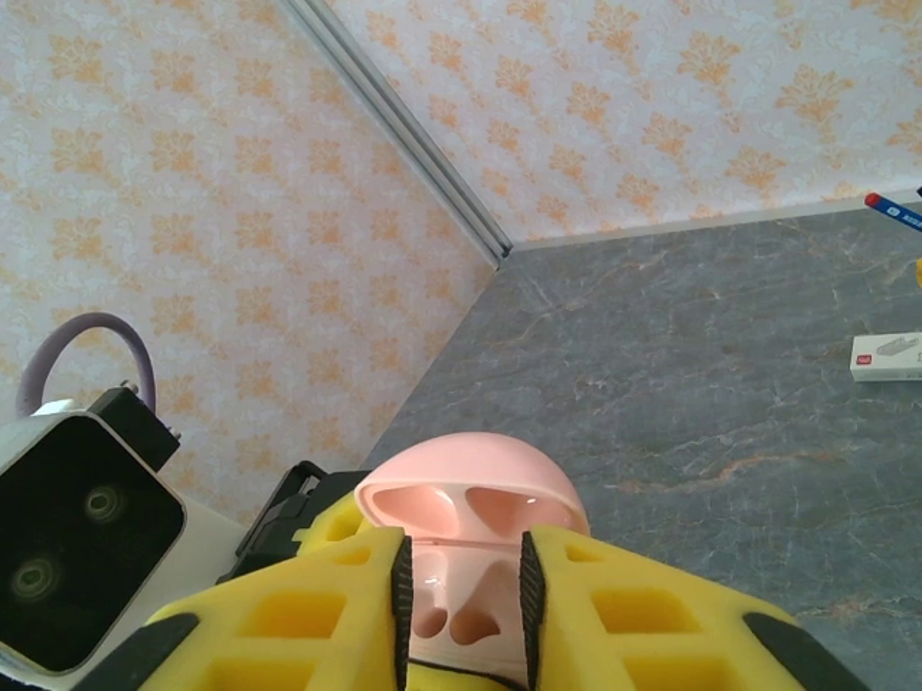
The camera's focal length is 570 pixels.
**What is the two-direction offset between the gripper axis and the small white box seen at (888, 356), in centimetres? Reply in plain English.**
It's 28.2 centimeters right and 10.0 centimeters down in the gripper's frame.

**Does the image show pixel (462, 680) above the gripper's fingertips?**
No.

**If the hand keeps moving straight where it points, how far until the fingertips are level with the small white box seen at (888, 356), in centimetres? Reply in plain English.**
Roughly 26.3 centimeters ahead of the tips.

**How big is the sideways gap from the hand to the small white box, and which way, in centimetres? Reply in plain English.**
That's 28.2 centimeters right.

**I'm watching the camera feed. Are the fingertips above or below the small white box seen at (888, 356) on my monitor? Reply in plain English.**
In the image, the fingertips are below the small white box seen at (888, 356).

